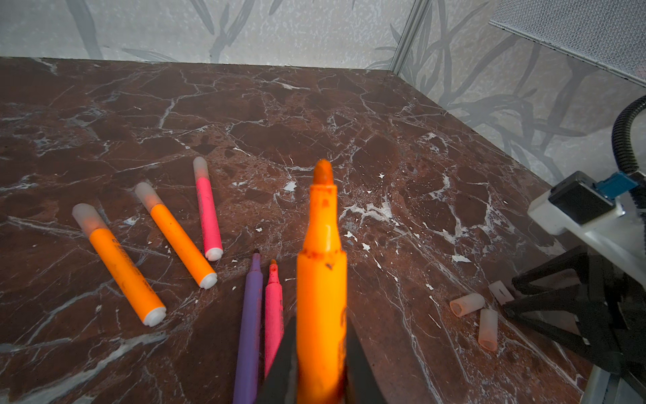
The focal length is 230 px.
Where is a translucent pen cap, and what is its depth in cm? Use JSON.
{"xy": [200, 169], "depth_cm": 27.3}
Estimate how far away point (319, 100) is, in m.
0.494
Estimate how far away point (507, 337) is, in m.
0.242
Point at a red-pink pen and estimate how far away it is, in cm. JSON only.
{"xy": [274, 289], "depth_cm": 20.3}
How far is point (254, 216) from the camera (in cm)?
26.3
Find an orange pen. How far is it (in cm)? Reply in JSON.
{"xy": [321, 263], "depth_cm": 6.2}
